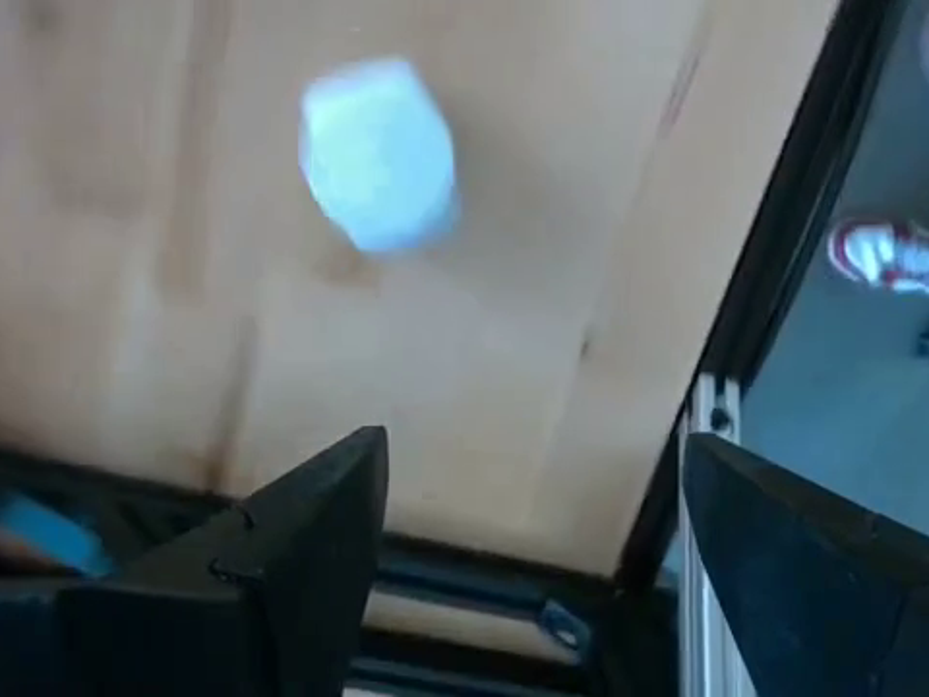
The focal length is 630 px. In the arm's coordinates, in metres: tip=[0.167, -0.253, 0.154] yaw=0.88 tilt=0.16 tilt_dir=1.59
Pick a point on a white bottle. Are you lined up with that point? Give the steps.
White bottle: pixel (374, 138)
Where the gripper would land: (469, 308)
Error right in the picture ~ -0.030 m
Error up in the picture ~ 0.060 m
Picture right, in the arm's axes = (cos(yaw), sin(yaw)) = (cos(0.88), sin(0.88)) = (0.637, 0.771)
Picture up, in the arm's axes = (-sin(yaw), cos(yaw)) = (-0.771, 0.637)
Move = error right * picture right + error up * picture up = -0.030 * (0.637, 0.771) + 0.060 * (-0.771, 0.637) = (-0.065, 0.015) m
Goal = tip + move = (0.167, -0.253) + (-0.065, 0.015) = (0.102, -0.238) m
Distance to move = sqrt((-0.065)**2 + 0.015**2) = 0.067 m
Lined up (within 0.02 m)? 0.067 >= 0.02, so no
